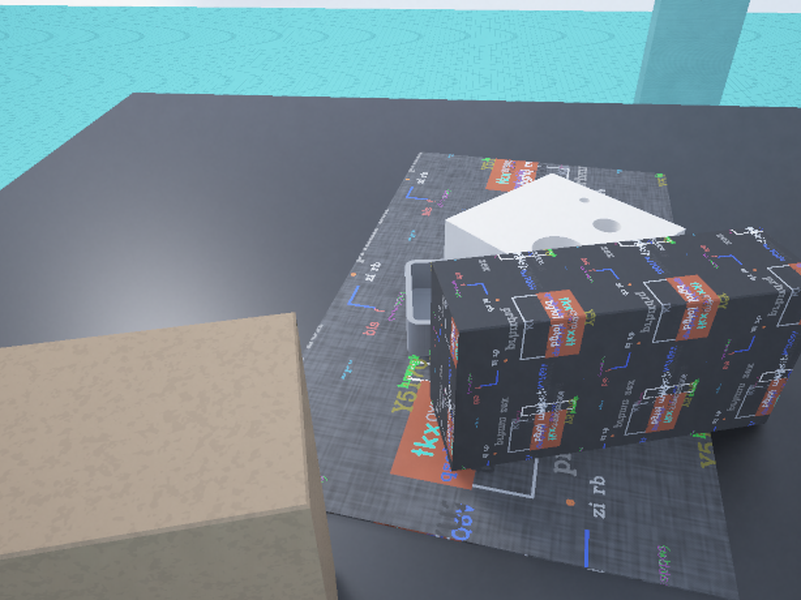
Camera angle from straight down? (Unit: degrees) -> 54°
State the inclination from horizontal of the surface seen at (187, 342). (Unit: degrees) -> 0°
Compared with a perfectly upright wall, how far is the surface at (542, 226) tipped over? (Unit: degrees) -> 90°
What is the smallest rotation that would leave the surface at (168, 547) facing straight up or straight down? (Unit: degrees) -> 90°
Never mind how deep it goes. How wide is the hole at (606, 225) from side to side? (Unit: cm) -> 2.2 centimetres
